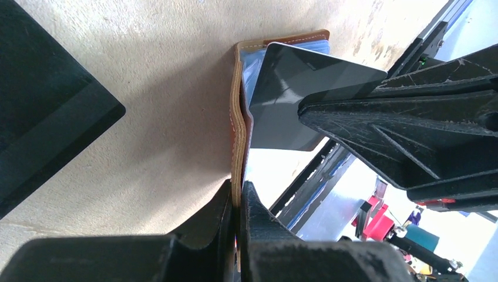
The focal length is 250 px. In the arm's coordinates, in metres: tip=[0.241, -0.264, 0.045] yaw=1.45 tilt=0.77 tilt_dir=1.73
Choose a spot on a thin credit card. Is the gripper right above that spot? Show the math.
Thin credit card: at (301, 73)
Where the gripper would land: (202, 153)
Offset right in the picture ≈ 0.031 m
Offset up in the picture ≈ 0.062 m
Picture right, in the arm's axes = (cos(yaw), sin(yaw)) = (cos(1.45), sin(1.45)) = (0.121, 0.993)
Picture up, in the arm's axes = (-sin(yaw), cos(yaw)) = (-0.993, 0.121)
Move = offset right × picture right + offset up × picture up = 0.031 × (0.121, 0.993) + 0.062 × (-0.993, 0.121) = (-0.058, 0.038) m
Goal = tip + move = (0.241, -0.264) + (-0.058, 0.038) = (0.183, -0.226) m
Distance to move = √((-0.058)² + 0.038²) = 0.069 m
Lined up (within 0.02 m)? 0.069 ≥ 0.02, so no
